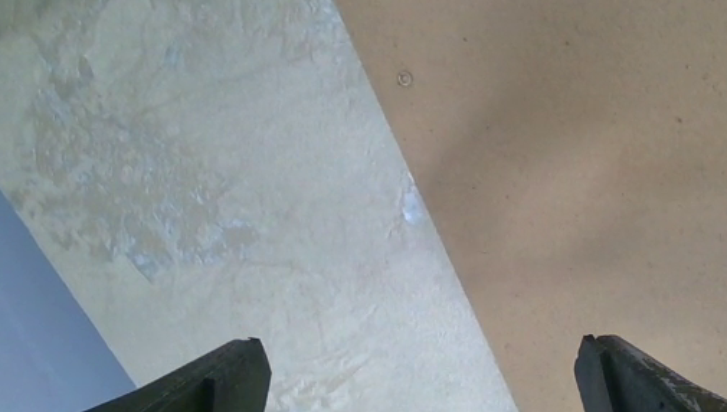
How far away from the viewer does the surface at x=409, y=290 sit?
a) 16.8 inches
b) 9.1 inches
c) 31.0 inches
d) 5.0 inches
b) 9.1 inches
What distance is the surface at x=307, y=343 from the camera at?
a) 4.9 inches
b) 10.4 inches
b) 10.4 inches
How far from the camera would you say the surface at x=553, y=91 is?
a) 4.3 inches
b) 2.5 inches
c) 7.3 inches
c) 7.3 inches
I need to know: is the surface at x=369, y=386 over 5 inches from the camera?
a) No
b) Yes
b) Yes
